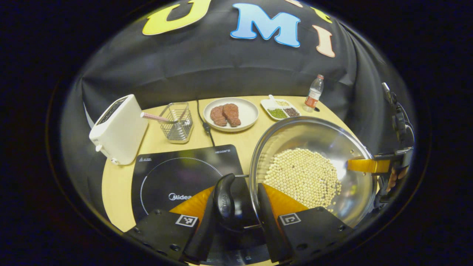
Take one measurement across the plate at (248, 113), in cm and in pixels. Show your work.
Real span ~ 21.2 cm
Opposite edges: (203, 114), (258, 114)
Span in pixels = 258 - 203 = 55 px
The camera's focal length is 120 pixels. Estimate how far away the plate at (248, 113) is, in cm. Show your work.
Distance = focal length * real span / span in pixels = 120 * 21.2 / 55 = 46.3 cm
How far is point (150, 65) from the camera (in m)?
0.321
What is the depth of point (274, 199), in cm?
9.7
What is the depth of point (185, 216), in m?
0.064
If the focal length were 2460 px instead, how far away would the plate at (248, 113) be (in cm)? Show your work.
Distance = focal length * real span / span in pixels = 2460 * 21.2 / 55 = 948.2 cm
